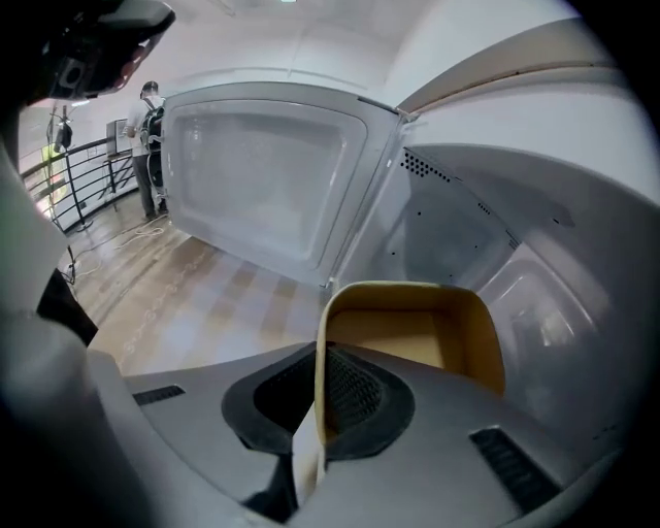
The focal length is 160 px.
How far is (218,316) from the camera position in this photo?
174 mm

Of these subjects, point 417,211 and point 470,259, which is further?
point 470,259

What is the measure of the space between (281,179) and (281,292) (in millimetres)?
158

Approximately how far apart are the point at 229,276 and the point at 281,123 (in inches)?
8.55

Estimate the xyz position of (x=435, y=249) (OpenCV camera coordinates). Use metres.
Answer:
(0.151, -0.021, 0.194)

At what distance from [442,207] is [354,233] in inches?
4.41

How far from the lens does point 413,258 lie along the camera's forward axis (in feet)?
0.686

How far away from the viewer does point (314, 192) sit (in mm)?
164

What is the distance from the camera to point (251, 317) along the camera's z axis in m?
0.191

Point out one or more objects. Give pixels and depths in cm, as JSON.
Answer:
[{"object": "open door", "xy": [259, 186], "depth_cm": 17.0}, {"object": "yellow food container", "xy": [414, 336], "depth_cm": 13.3}]

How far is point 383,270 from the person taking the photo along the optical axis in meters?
0.227

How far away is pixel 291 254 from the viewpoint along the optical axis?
0.731 ft

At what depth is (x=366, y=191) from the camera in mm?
152

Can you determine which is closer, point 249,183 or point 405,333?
point 405,333

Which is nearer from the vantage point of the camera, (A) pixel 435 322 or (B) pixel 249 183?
(A) pixel 435 322

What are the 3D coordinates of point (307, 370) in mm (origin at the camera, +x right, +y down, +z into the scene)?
(-14, 72, 93)

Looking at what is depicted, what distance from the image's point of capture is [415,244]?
195 millimetres

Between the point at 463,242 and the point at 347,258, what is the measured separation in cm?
17.0
